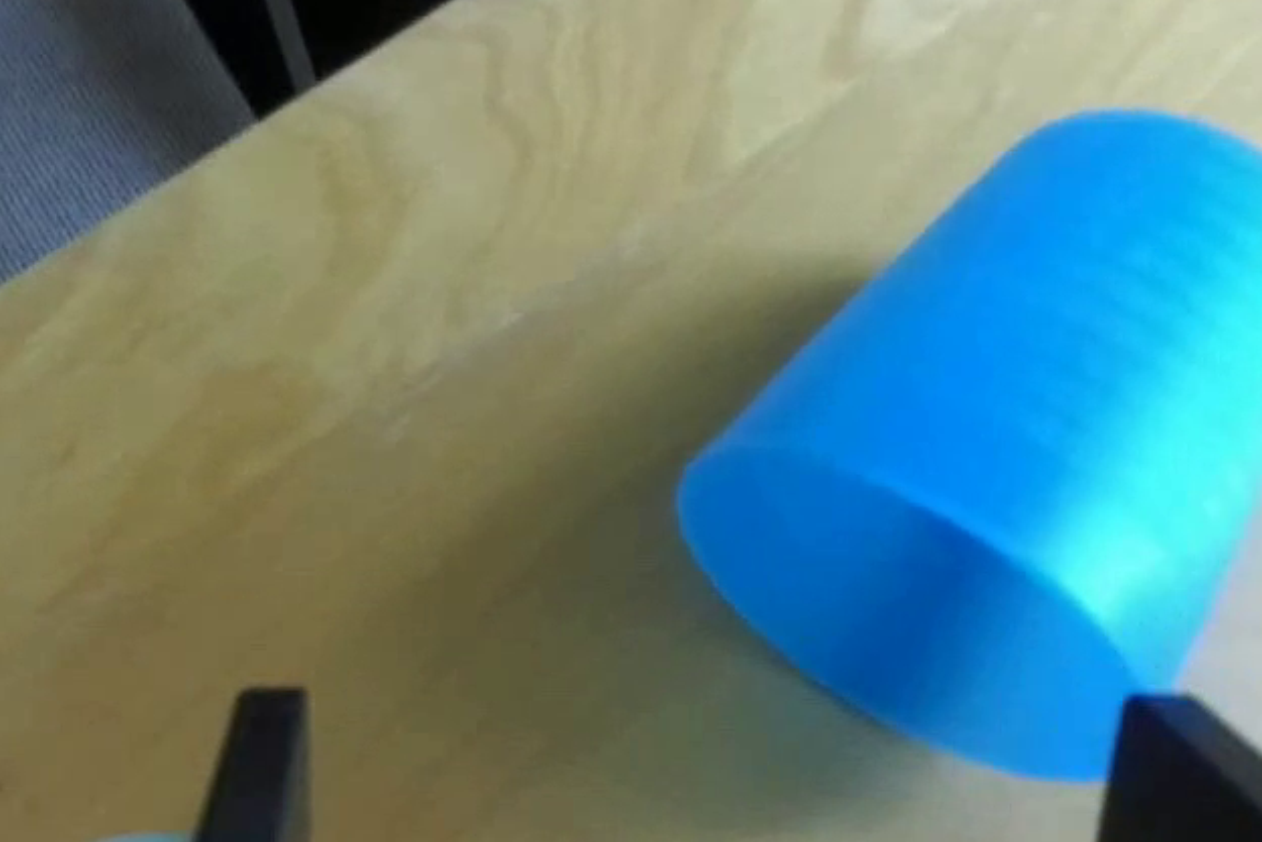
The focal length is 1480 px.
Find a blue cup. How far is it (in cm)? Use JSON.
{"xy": [972, 493], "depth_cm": 18.6}
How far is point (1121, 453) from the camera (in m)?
0.192
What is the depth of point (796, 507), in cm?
23.7
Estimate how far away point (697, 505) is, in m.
0.234
